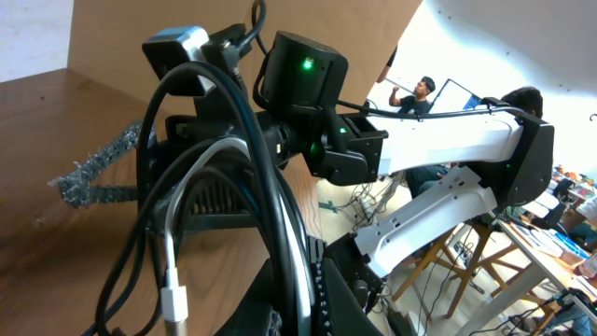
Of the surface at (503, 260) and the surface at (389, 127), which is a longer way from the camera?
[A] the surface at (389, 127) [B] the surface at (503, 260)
[B] the surface at (503, 260)
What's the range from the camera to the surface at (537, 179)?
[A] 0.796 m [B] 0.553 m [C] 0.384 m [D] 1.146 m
[C] 0.384 m
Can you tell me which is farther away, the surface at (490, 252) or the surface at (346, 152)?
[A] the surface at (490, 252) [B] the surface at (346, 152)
[A] the surface at (490, 252)
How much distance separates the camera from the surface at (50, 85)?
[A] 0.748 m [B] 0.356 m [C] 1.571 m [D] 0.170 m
[A] 0.748 m
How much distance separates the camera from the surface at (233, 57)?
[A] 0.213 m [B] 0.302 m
[A] 0.213 m
